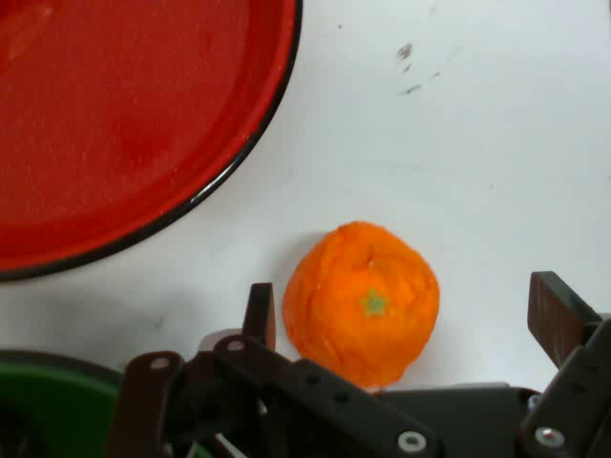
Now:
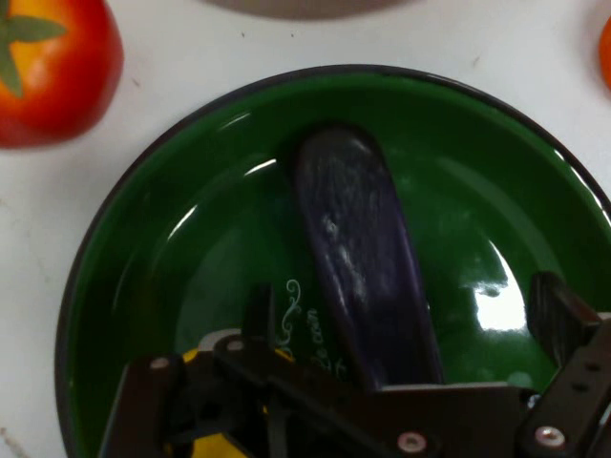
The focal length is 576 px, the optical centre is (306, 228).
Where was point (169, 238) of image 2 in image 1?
out of view
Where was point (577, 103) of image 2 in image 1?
hidden
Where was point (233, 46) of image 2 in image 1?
out of view
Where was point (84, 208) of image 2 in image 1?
out of view
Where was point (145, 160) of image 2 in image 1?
out of view
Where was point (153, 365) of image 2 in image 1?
on the gripper
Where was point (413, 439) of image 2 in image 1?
on the gripper
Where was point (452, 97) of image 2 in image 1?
[88, 381]
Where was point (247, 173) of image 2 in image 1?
out of view
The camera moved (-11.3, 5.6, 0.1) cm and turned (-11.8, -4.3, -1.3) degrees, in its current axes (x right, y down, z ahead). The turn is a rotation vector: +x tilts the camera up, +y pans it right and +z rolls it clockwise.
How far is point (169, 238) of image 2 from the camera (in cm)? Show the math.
In image 1: out of view, so can't triangulate
Depth by eye ≈ 23.2 cm
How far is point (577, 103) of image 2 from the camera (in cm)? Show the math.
In image 1: hidden, so can't triangulate
Depth by eye ≈ 24.5 cm
